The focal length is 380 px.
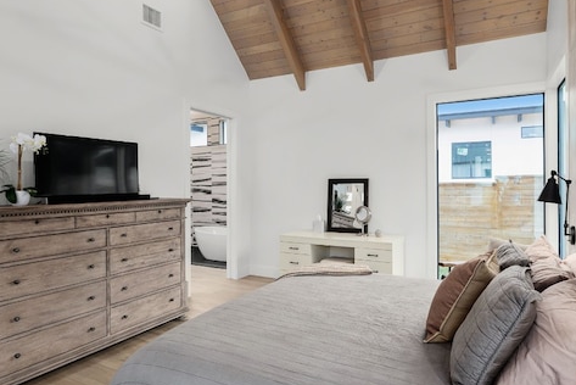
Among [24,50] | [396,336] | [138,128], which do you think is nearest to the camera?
[396,336]

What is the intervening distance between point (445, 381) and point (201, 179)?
6.33 meters

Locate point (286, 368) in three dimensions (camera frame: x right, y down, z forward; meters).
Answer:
(0.00, 0.63, 1.38)

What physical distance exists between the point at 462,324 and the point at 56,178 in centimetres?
285

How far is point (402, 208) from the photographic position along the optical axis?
4377 millimetres

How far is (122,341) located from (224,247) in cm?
291

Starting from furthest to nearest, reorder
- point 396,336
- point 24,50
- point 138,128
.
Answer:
1. point 138,128
2. point 24,50
3. point 396,336

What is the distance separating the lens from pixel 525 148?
379 cm

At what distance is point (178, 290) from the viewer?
362 centimetres

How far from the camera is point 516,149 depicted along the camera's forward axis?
12.6 ft

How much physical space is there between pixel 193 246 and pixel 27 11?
464 cm

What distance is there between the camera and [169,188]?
4.20 metres

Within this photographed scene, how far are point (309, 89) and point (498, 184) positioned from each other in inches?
101

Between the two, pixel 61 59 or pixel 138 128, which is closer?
pixel 61 59

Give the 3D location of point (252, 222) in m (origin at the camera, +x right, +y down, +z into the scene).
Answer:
(-0.48, 0.42, 5.47)

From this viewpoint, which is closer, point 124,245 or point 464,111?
point 124,245

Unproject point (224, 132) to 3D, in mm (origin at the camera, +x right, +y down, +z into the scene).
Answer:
(-1118, -1088, 7052)

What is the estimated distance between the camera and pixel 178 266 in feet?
11.8

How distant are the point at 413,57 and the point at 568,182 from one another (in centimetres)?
241

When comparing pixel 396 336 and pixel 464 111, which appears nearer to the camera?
pixel 396 336

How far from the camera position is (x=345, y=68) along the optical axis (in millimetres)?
4730

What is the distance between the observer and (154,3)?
159 inches

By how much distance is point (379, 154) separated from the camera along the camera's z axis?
453 cm
